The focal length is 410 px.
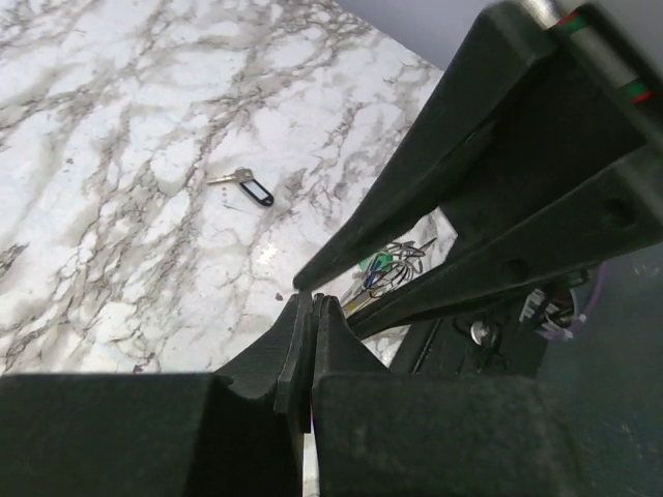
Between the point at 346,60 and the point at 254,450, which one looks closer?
the point at 254,450

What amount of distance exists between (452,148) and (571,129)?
0.107ft

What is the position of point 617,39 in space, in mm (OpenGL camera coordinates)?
(73, 55, -104)

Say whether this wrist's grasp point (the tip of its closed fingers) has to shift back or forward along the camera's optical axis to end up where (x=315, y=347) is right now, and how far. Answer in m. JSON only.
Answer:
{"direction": "back", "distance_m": 0.051}

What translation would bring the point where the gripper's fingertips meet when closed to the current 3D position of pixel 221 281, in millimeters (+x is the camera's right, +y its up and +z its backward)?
(-114, -11, -283)

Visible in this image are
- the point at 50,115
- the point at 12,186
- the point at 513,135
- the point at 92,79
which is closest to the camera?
the point at 513,135

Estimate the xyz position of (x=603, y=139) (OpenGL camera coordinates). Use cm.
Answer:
(7.0, 3.0, -10.4)

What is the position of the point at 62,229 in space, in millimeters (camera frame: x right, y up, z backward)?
(-282, 25, -416)

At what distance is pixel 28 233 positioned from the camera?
1.333 feet

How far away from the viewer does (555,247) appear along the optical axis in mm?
114

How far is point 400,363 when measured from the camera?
0.444m

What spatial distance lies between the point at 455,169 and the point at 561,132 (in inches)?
1.33

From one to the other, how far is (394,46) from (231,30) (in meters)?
0.248

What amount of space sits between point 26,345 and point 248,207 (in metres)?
0.251

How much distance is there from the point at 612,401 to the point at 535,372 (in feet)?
0.340

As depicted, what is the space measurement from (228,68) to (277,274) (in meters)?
0.299

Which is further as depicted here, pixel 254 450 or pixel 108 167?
pixel 108 167

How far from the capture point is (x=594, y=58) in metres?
0.102

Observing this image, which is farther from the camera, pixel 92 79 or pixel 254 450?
pixel 92 79

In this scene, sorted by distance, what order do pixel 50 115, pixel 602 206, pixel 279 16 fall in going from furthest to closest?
pixel 279 16
pixel 50 115
pixel 602 206

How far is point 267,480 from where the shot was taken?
6.0 centimetres

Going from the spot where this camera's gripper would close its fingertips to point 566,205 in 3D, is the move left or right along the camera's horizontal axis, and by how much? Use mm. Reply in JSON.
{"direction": "right", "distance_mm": 69}

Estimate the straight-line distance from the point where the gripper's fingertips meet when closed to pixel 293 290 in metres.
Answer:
0.300

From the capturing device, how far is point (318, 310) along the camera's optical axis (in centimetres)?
12.5

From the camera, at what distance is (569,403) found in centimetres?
46.5

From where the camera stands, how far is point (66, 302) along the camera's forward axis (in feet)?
1.279

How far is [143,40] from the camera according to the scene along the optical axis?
1.737ft
